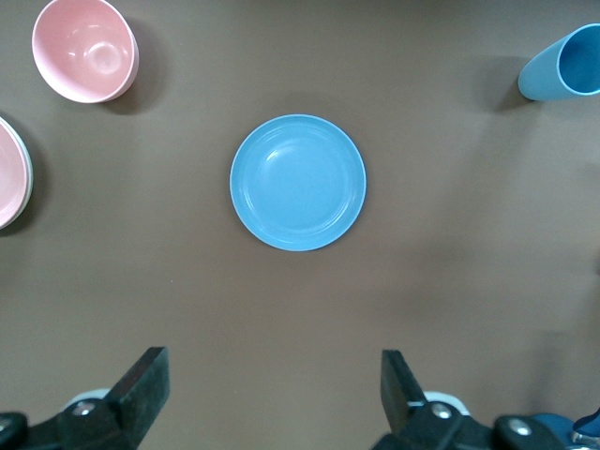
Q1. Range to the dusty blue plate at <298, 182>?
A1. 54.8 cm

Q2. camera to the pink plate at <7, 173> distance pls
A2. 54.9 cm

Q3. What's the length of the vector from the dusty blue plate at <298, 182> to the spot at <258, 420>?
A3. 41.3 cm

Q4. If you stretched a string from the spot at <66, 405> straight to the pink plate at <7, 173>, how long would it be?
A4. 40.1 cm

